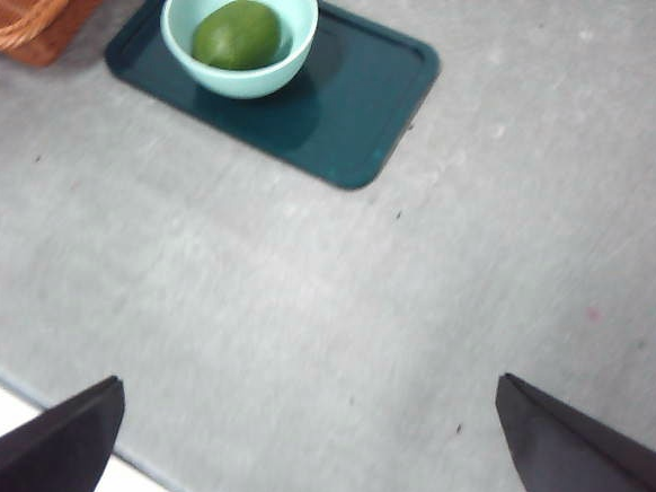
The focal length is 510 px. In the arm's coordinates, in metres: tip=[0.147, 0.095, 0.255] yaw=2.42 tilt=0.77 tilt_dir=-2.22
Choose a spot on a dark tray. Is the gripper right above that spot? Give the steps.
Dark tray: at (337, 121)
Going straight down, the gripper lands at: (330, 451)
Error right in the image ≈ 0.006 m
Error up in the image ≈ 0.264 m
Image right, in the arm's axes = (cos(yaw), sin(yaw)) = (cos(2.42), sin(2.42)) = (-0.751, 0.661)
Image up, in the arm's axes = (-sin(yaw), cos(yaw)) = (-0.661, -0.751)
Move = error right × image right + error up × image up = 0.006 × (-0.751, 0.661) + 0.264 × (-0.661, -0.751) = (-0.179, -0.194) m
Goal = tip + move = (0.147, 0.095) + (-0.179, -0.194) = (-0.032, -0.099) m
Distance to move = √((-0.179)² + (-0.194)²) = 0.264 m
Lined up (within 0.02 m)? 0.264 ≥ 0.02, so no
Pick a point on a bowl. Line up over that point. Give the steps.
Bowl: at (272, 79)
Going straight down, the gripper lands at: (330, 451)
Error right in the image ≈ -0.044 m
Error up in the image ≈ 0.270 m
Image right, in the arm's axes = (cos(yaw), sin(yaw)) = (cos(2.42), sin(2.42)) = (-0.751, 0.661)
Image up, in the arm's axes = (-sin(yaw), cos(yaw)) = (-0.661, -0.751)
Move = error right × image right + error up × image up = -0.044 × (-0.751, 0.661) + 0.270 × (-0.661, -0.751) = (-0.145, -0.232) m
Goal = tip + move = (0.147, 0.095) + (-0.145, -0.232) = (0.002, -0.137) m
Distance to move = √((-0.145)² + (-0.232)²) = 0.274 m
Lined up before the move (within 0.02 m)? 0.274 ≥ 0.02, so no
